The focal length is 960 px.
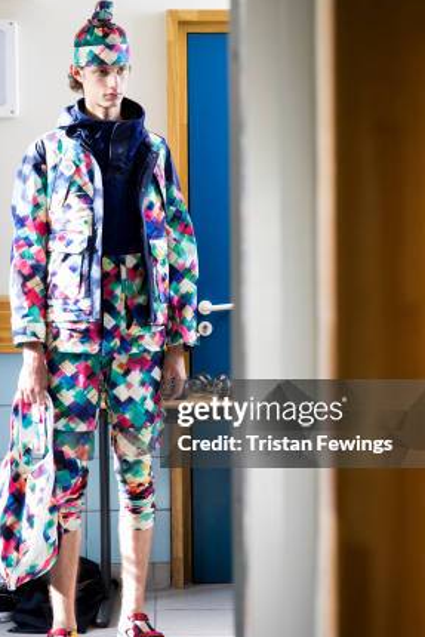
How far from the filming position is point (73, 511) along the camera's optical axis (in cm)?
249

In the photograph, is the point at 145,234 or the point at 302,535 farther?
the point at 145,234

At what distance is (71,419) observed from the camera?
7.97 ft

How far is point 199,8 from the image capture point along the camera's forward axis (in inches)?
119

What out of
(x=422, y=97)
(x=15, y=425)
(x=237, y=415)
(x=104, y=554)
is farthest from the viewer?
(x=104, y=554)

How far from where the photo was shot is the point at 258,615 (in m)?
0.67

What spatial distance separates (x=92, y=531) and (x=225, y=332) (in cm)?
77

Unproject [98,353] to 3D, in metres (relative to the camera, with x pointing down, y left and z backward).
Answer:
(0.09, 0.29, -2.46)

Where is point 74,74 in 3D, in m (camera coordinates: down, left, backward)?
(-0.66, 0.37, -2.56)

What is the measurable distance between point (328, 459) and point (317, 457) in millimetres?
14

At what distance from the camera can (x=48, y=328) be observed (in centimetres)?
244

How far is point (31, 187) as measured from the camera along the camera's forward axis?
2423mm

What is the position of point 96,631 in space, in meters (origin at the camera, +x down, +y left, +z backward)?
(0.89, 0.33, -2.78)

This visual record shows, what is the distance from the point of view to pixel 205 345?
3157mm

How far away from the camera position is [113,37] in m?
2.50

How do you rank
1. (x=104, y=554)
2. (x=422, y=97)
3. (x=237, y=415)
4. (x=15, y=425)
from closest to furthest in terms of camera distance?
(x=422, y=97) → (x=237, y=415) → (x=15, y=425) → (x=104, y=554)

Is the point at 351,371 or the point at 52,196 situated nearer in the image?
the point at 351,371

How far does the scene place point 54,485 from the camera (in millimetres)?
2409

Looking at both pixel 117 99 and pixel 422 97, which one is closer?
pixel 422 97

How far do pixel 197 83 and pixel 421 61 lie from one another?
2561mm

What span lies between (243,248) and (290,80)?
0.12 metres

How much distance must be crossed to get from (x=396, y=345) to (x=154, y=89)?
102 inches

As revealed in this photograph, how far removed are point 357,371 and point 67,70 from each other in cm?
266
